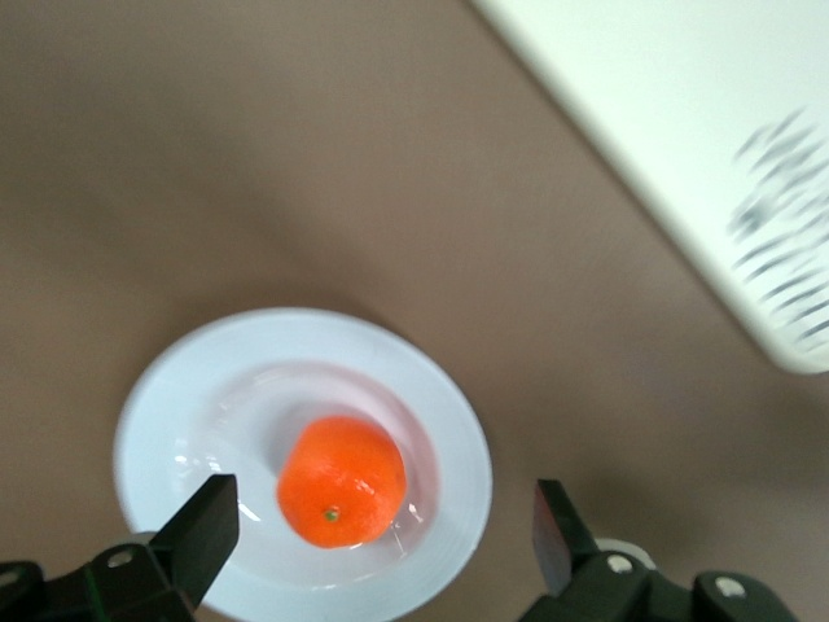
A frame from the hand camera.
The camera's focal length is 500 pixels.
Which is farther out, the plate or the orange?
Answer:
the plate
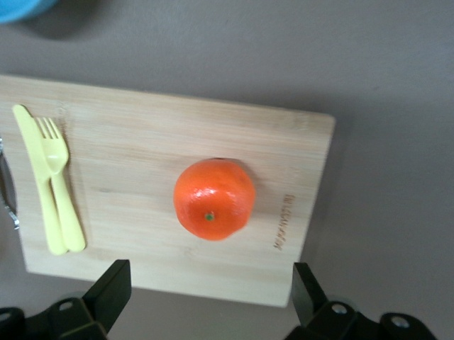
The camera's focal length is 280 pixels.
Which is farther out, the cutting board or the orange?
Answer:
the cutting board
